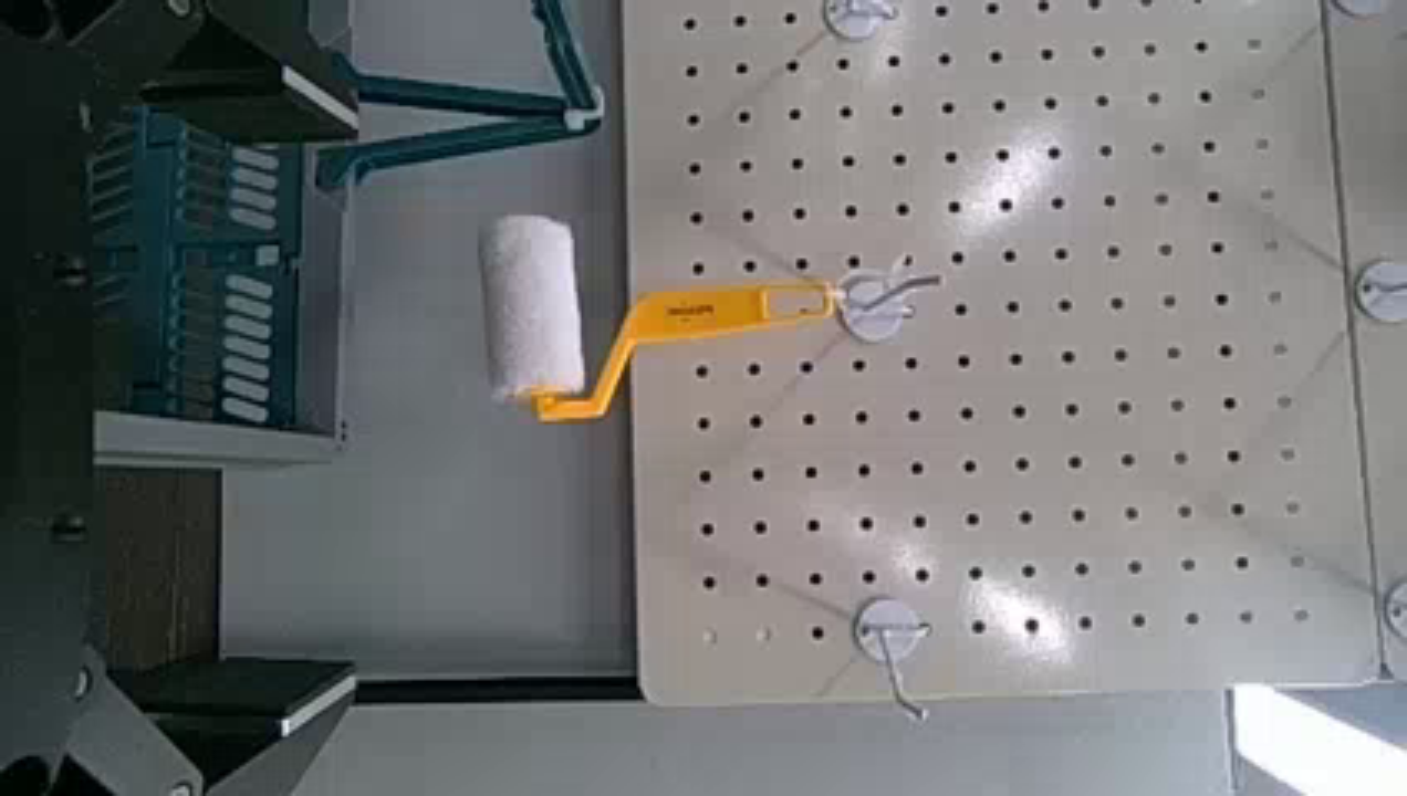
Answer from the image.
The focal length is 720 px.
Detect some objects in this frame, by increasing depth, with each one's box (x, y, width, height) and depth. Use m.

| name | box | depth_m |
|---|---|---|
| yellow paint roller | [481, 216, 355, 205] | 0.304 |
| metal wall hook | [856, 600, 76, 123] | 0.385 |
| white pegboard | [624, 0, 753, 703] | 0.390 |
| metal wall hook | [836, 269, 106, 73] | 0.395 |

